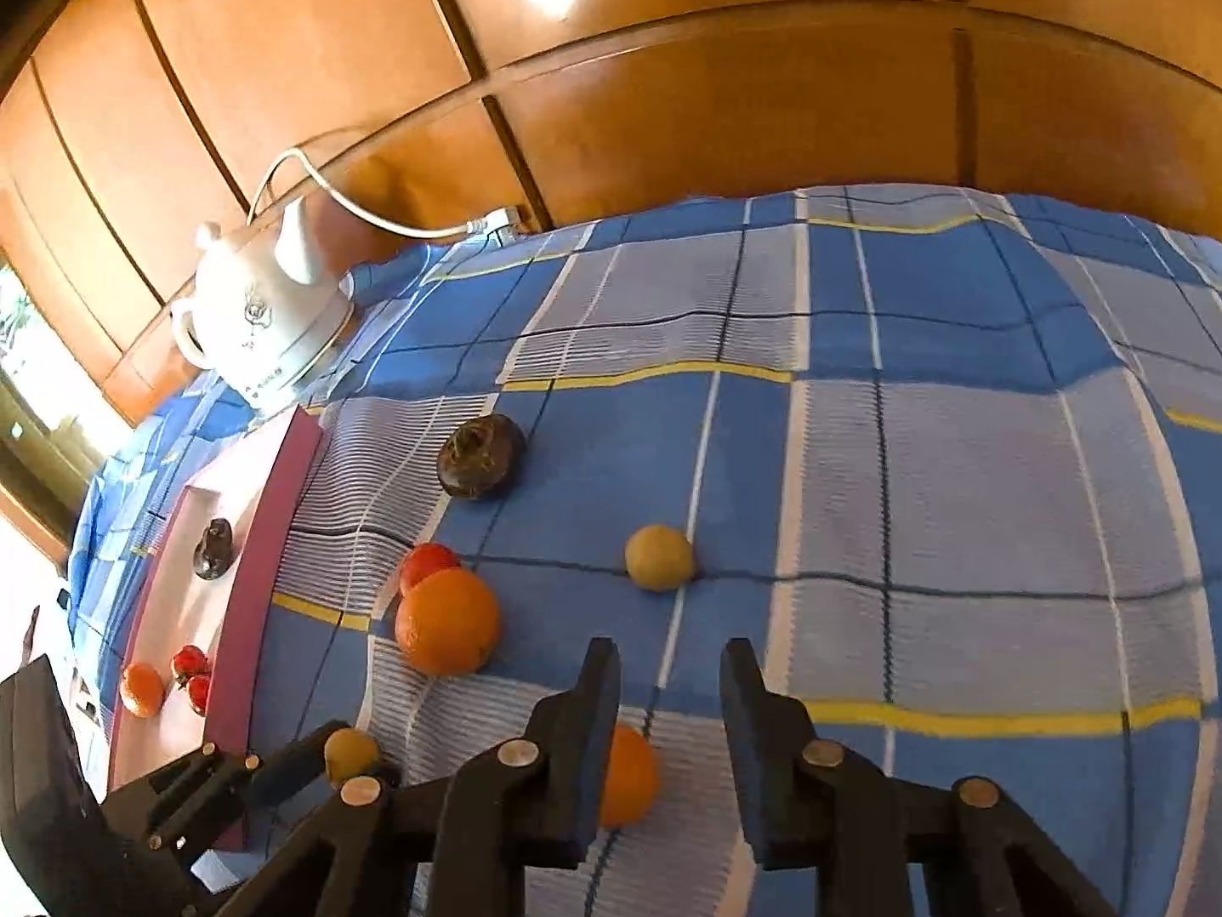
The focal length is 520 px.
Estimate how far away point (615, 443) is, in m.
0.240
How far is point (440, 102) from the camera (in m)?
0.331
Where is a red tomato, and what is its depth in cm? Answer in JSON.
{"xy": [417, 559], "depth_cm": 20.3}
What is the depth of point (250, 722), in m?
0.196
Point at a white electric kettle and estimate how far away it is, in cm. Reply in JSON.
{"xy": [265, 305], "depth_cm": 32.5}
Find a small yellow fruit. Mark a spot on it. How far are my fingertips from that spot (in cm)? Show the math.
Where the fingertips would meet: at (673, 657), depth ≈ 12.9 cm
Small yellow fruit: at (658, 555), depth ≈ 18.3 cm
Ahead = object depth − fingertip depth = 18.3 − 12.9 = 5.4 cm
Right of the fingertips ≈ -0.5 cm
Down from the fingertips ≈ -2.2 cm
Distance = √(ahead² + right² + down²) = √(5.4² + (-0.5)² + (-2.2)²) = 5.9 cm
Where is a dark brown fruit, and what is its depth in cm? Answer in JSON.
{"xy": [478, 463], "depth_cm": 23.0}
